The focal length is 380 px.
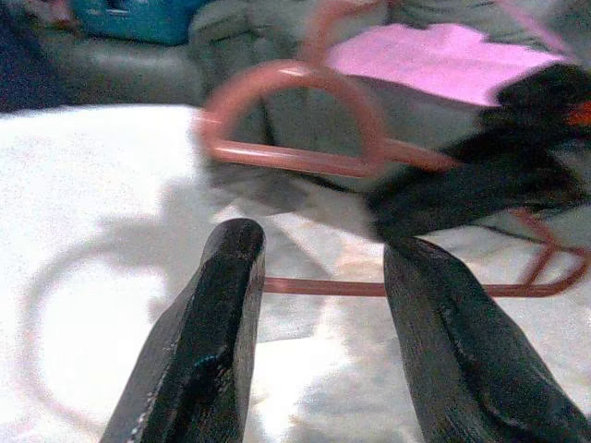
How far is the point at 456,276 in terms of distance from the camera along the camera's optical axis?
0.072 m

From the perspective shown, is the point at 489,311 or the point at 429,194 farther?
the point at 429,194

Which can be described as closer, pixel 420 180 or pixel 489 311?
pixel 489 311

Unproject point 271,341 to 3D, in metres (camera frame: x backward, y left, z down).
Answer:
(-0.874, 0.059, 0.282)

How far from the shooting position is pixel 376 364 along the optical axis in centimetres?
82.3

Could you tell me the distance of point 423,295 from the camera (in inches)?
2.91

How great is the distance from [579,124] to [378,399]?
2.461 feet

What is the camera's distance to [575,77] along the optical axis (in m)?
0.138

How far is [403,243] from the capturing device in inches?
3.66

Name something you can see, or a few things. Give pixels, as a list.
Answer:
- white cloth [110, 213]

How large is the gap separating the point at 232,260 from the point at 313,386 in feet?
2.626

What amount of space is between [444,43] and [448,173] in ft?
3.372

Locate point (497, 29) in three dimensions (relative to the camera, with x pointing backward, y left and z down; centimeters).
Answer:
(-102.0, -55.9, -53.7)

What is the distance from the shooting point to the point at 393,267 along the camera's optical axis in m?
0.096

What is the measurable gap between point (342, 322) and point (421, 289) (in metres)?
0.858

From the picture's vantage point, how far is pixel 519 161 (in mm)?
162

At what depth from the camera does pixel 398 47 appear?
1.008 meters

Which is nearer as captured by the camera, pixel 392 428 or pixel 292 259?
pixel 392 428
